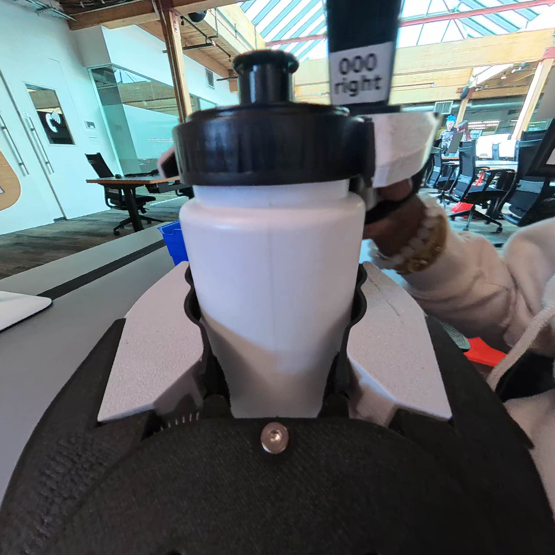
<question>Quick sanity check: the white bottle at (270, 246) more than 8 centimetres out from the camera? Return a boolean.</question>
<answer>false</answer>
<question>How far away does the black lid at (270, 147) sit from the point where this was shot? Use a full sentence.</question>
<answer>The black lid at (270, 147) lies at roughly 5.5 centimetres from the camera.</answer>
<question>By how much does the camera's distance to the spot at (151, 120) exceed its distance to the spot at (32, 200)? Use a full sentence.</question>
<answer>In this image, the spot at (151, 120) is behind the spot at (32, 200) by roughly 130.0 centimetres.</answer>
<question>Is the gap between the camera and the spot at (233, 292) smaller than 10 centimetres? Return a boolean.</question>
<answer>true</answer>
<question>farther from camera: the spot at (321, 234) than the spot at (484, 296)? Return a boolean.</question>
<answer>false</answer>
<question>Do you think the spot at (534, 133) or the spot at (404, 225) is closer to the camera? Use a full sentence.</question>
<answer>Of the spot at (534, 133) and the spot at (404, 225), the camera is closer to the spot at (404, 225).</answer>
